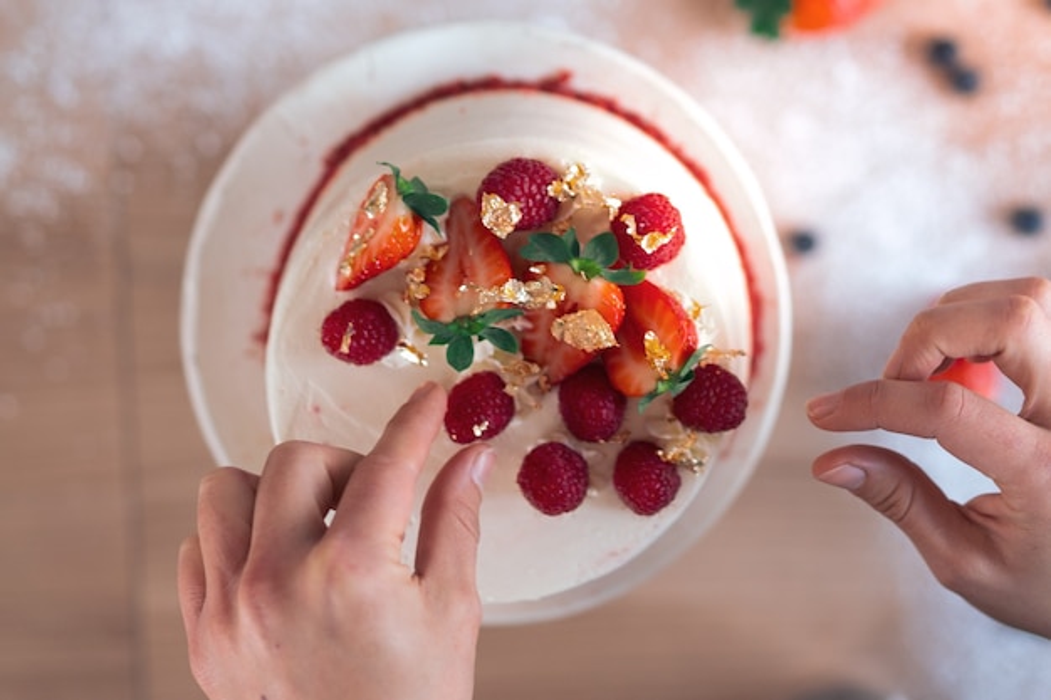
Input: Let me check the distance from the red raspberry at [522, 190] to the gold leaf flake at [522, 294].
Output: 3.4 cm
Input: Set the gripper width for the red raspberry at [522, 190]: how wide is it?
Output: 2.3 cm
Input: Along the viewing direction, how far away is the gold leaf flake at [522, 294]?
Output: 42.7 cm
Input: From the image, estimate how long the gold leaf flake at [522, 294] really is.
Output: 2.5 cm
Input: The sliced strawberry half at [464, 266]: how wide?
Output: 2.5 cm
